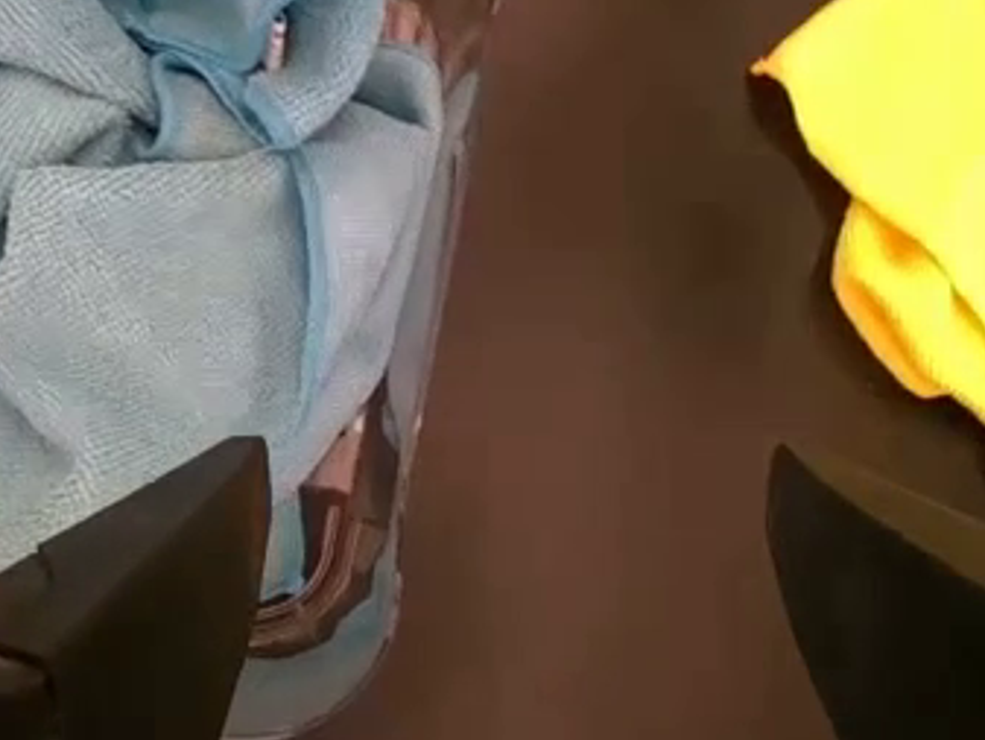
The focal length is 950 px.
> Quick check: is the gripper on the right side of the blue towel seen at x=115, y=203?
Yes.
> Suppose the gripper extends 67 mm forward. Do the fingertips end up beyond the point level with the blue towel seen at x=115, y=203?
No.
